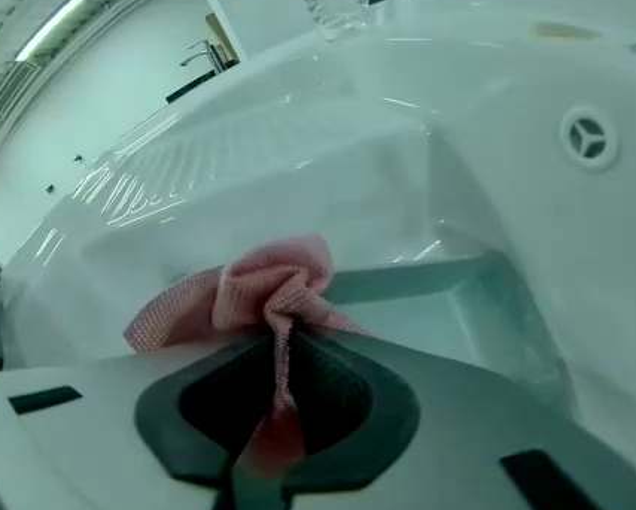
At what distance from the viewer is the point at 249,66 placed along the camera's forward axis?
0.749 ft

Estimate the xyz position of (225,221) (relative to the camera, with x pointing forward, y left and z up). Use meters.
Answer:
(0.138, 0.060, 0.021)

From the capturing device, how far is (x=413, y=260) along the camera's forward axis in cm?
17.1

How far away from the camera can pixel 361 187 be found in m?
0.149

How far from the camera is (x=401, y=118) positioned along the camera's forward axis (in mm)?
145

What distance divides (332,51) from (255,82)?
0.104 m

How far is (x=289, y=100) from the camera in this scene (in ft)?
0.770

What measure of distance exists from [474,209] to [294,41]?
32.7 cm

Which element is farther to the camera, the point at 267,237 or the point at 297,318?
the point at 267,237

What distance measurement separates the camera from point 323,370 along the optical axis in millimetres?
88

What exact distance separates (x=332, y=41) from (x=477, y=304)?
292 millimetres

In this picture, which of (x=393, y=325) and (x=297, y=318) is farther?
(x=393, y=325)

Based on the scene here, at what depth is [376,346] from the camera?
0.089m

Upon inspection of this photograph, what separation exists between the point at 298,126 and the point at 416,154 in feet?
0.336

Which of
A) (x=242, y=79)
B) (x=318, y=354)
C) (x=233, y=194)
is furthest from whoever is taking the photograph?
(x=242, y=79)

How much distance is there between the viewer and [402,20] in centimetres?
15.5

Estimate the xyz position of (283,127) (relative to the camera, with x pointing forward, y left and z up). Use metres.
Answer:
(0.181, 0.029, 0.115)

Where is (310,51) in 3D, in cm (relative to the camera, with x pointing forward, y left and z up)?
(21.6, 0.2, 25.6)

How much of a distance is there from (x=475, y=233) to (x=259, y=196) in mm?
149

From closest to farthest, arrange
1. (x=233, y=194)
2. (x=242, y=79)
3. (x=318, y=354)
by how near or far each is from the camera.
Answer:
(x=318, y=354) → (x=233, y=194) → (x=242, y=79)

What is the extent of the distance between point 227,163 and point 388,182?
12.3 cm

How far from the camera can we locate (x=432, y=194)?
6.31 inches
